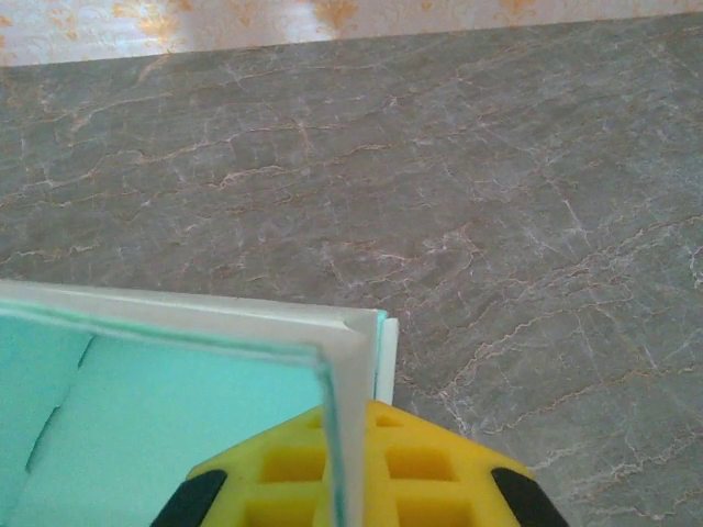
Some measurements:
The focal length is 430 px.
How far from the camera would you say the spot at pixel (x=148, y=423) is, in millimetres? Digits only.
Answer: 184
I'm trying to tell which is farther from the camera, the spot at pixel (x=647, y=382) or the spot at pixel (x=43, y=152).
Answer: spot at pixel (x=43, y=152)
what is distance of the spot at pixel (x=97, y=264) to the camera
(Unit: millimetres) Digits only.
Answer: 239
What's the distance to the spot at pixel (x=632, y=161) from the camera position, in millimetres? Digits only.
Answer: 257
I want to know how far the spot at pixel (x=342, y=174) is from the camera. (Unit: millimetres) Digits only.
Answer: 266
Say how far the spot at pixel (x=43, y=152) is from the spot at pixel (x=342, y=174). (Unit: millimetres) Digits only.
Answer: 213
